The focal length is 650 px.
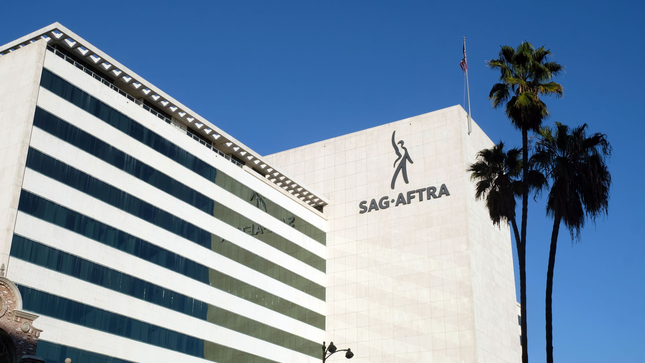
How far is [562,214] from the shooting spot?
3625cm

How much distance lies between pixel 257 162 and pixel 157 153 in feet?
45.4

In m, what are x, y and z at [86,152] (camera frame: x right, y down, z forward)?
(-16.52, -2.00, 45.62)

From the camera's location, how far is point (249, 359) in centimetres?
5662

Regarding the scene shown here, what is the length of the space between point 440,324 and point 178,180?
2777 cm

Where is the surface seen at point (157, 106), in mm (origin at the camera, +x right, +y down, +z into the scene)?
(-13706, -6232, 54000)

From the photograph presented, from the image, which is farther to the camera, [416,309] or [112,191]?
[416,309]

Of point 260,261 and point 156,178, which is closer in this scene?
point 156,178

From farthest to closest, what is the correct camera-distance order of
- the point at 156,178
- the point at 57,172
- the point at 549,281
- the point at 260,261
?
the point at 260,261
the point at 156,178
the point at 57,172
the point at 549,281

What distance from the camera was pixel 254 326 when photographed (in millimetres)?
57750

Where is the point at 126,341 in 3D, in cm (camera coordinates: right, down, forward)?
(-1364, 1110, 4525)

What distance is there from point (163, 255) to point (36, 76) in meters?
16.0

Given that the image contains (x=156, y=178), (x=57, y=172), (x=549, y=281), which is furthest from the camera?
(x=156, y=178)

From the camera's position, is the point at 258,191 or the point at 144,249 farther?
the point at 258,191

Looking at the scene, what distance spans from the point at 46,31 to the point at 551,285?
36229mm

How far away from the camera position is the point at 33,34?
147 ft

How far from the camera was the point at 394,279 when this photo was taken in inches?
2581

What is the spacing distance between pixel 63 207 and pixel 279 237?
24948 mm

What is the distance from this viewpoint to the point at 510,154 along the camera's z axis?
128 feet

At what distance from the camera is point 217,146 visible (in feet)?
199

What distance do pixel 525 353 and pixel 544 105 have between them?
580 inches

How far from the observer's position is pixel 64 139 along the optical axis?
44.3 metres

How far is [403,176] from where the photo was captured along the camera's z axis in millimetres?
69250
